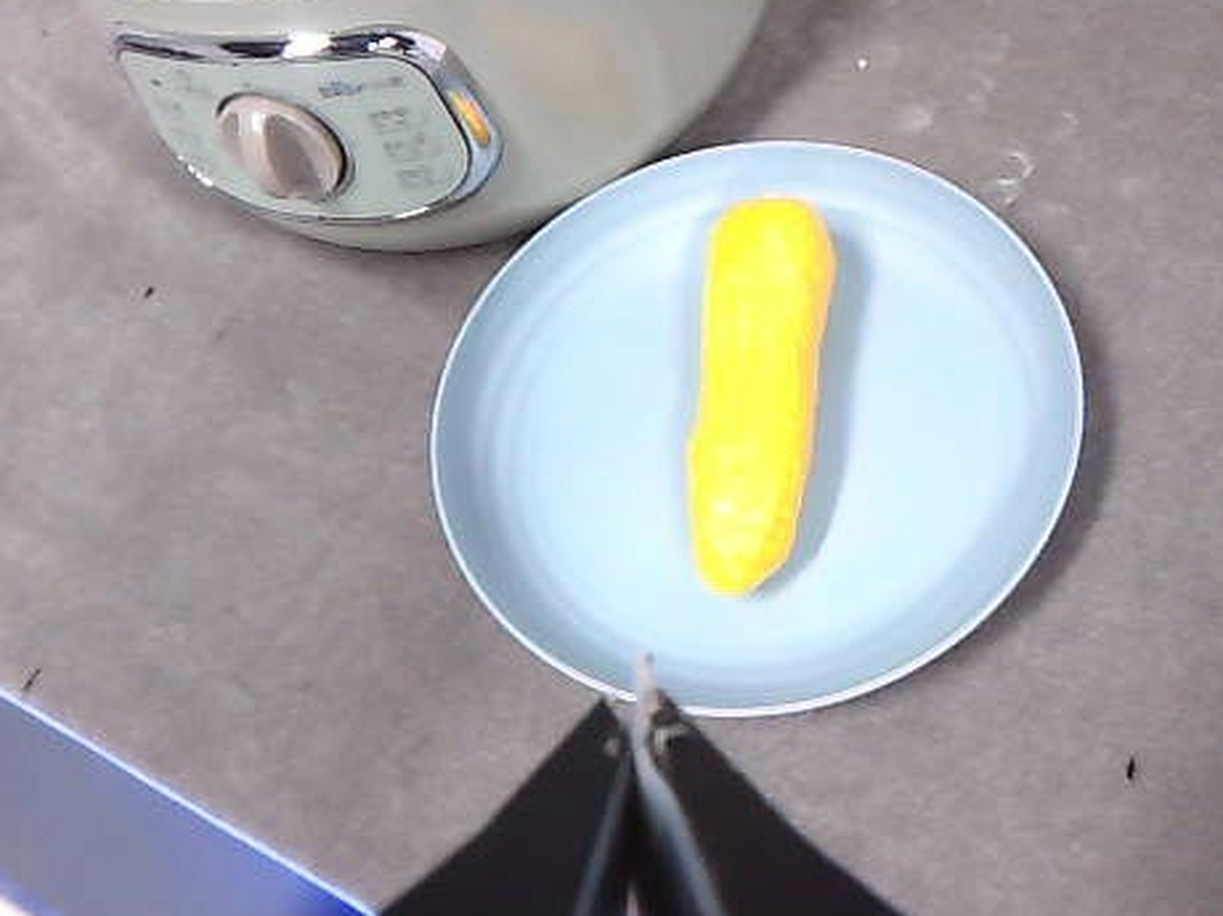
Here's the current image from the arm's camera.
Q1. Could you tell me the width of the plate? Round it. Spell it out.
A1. twenty centimetres

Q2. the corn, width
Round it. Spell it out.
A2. four centimetres

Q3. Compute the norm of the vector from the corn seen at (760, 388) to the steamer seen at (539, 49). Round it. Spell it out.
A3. twelve centimetres

